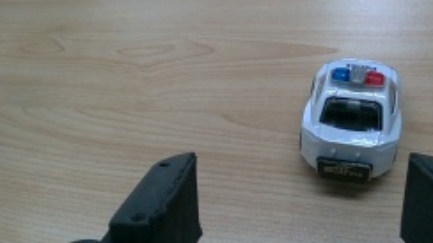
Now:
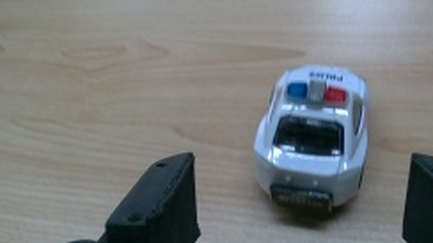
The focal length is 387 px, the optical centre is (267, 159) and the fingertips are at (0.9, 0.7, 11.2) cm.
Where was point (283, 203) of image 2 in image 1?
[326, 174]
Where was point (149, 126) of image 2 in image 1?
[201, 113]
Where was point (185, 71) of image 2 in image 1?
[230, 66]
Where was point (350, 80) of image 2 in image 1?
[384, 69]
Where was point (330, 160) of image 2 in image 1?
[371, 135]
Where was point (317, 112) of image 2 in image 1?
[359, 93]
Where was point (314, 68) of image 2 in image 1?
[350, 60]
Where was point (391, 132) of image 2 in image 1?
[419, 117]
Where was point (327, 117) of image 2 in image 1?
[367, 98]
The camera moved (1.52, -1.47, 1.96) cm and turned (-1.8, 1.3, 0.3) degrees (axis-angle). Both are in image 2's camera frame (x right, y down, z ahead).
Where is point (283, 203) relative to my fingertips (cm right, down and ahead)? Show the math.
In image 1: (326, 174)
Lens distortion: small
Corrected for the turn = (326, 174) rotated by (1.8, -1.3, -0.3) degrees = (317, 162)
Parallax in y = 162 − 203 = -41 px
Pixels from centre = 162 − 159 = 3 px
Depth = (focal length × move down − pixels from centre × move ahead) ÷ parallax = (387 × (-1.47) − 3 × 1.96) ÷ (-41) = (-568.89 − 5.88) ÷ (-41) = -574.77 ÷ (-41) = 14.0 cm
Right of the camera = (x − centre x) × depth ÷ focal length = (283 − 267) × 14.0 ÷ 387 = 0.6 cm
Down from the camera = (y − centre y) × depth ÷ focal length = (203 − 159) × 14.0 ÷ 387 = 1.6 cm
Offset = (right, down, depth) − fingertips = (0.6, 1.6, 14.0) − (0.9, 0.7, 11.2) = (-0.3, 0.9, 2.8) cm
Between the fingers? no
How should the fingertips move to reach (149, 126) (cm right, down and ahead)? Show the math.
In image 1: (201, 113)
Lens distortion: small
Corrected for the turn = (201, 113) rotated by (1.8, -1.3, -0.3) degrees = (191, 101)
Parallax in x = 191 − 149 = 42 px
Pixels from centre = 191 − 267 = -76 px
Depth = (focal length × move right − pixels from centre × move ahead) ÷ parallax = (387 × 1.52 − (-76) × 1.96) ÷ 42 = (588.24 − (-148.96)) ÷ 42 = 737.2 ÷ 42 = 17.6 cm
Right of the camera = (x − centre x) × depth ÷ focal length = (149 − 267) × 17.6 ÷ 387 = -5.4 cm
Down from the camera = (y − centre y) × depth ÷ focal length = (126 − 159) × 17.6 ÷ 387 = -1.5 cm
Offset = (right, down, depth) − fingertips = (-5.4, -1.5, 17.6) − (0.9, 0.7, 11.2) = (-6.3, -2.2, 6.4) cm
Between the fingers? no
